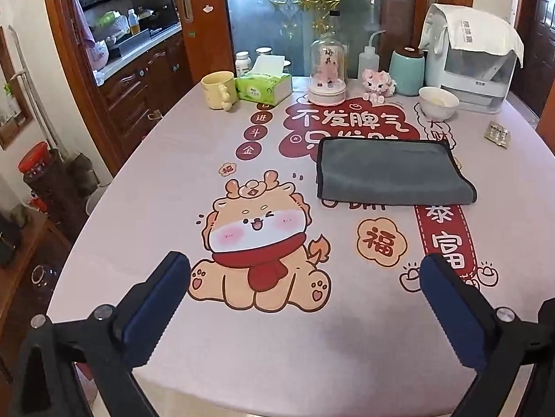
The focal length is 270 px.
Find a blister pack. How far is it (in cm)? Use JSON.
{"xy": [497, 134], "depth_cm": 61.1}
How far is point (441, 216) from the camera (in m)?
0.437
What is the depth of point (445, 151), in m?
0.551
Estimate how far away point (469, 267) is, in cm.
36.0
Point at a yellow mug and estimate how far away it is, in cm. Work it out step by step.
Position in the image: (218, 90)
Edge pixels: (204, 96), (235, 87)
Apparent size = sqrt((235 - 204)^2 + (96 - 87)^2) = 32 px
True size ≈ 8.7 cm
Depth = focal length * true size / apparent size = 270 * 8.7 / 32 = 73.4 cm
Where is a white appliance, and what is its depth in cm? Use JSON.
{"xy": [472, 62], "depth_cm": 60.5}
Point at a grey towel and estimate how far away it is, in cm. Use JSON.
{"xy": [392, 171], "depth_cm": 50.6}
